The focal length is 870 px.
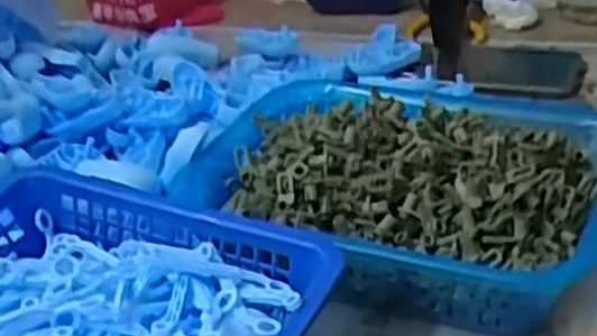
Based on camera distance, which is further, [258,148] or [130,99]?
[130,99]

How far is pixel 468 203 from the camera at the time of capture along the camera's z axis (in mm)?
497

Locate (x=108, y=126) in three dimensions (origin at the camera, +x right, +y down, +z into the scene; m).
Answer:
(-0.143, -0.031, 0.663)

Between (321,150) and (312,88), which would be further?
(312,88)

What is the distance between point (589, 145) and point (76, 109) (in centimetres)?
37.6

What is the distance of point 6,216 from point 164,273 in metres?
0.12

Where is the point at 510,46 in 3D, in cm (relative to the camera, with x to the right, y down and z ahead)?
(19.5, -11.2, 79.8)

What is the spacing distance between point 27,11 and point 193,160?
0.34m

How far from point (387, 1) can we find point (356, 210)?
451 millimetres

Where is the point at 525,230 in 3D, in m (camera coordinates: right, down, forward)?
(0.124, 0.034, 0.472)

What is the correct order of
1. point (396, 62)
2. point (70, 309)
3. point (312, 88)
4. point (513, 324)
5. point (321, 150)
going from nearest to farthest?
1. point (70, 309)
2. point (513, 324)
3. point (321, 150)
4. point (312, 88)
5. point (396, 62)

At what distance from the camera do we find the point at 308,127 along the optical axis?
56.8 centimetres

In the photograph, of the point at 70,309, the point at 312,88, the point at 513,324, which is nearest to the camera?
the point at 70,309

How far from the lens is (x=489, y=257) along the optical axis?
0.47 meters

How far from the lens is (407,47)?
0.77m

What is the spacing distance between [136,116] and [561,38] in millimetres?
392

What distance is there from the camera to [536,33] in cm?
80.1

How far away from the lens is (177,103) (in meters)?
0.65

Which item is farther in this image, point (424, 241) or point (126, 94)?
point (126, 94)

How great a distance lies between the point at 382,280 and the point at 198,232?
10.6 centimetres

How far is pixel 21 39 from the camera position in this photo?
0.80 m

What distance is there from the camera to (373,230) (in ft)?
1.67

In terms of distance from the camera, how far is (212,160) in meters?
0.60
